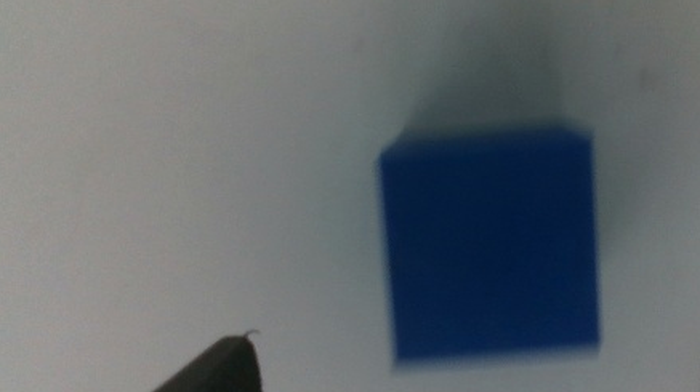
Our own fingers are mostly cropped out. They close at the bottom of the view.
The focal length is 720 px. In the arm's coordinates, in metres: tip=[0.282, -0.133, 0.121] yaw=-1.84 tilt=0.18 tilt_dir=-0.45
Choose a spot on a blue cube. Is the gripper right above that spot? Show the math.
Blue cube: at (486, 194)
Going straight down, the gripper lands at: (468, 280)
Gap right in the image: about 0.005 m
Gap up in the image: about 0.021 m
Image right, in the arm's axes = (cos(yaw), sin(yaw)) = (cos(-1.84), sin(-1.84)) = (-0.266, -0.964)
Image up, in the arm's axes = (-sin(yaw), cos(yaw)) = (0.964, -0.266)
Move = gap right * image right + gap up * image up = 0.005 * (-0.266, -0.964) + 0.021 * (0.964, -0.266) = (0.019, -0.010) m
New position = tip + move = (0.282, -0.133) + (0.019, -0.010) = (0.301, -0.143) m
Distance to move = sqrt(0.019^2 + (-0.010)^2) = 0.021 m
Lined up (within 0.02 m)? 0.021 >= 0.02, so no
